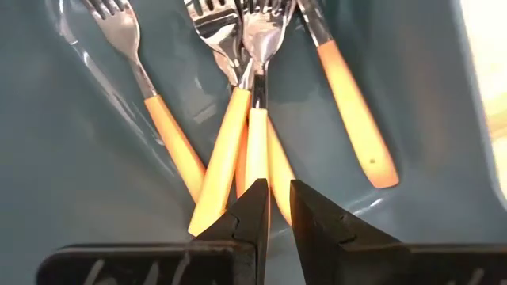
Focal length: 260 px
Q: i want the orange handle located at x=368, y=145 where the fork located at x=113, y=14 is. how far left/right, up/down and forward/back in camera terms?
A: Left: 15.4 cm, up: 7.5 cm, back: 1.8 cm.
Q: Is the width of the orange handle small enough for fingers that open to 3 cm?
A: Yes.
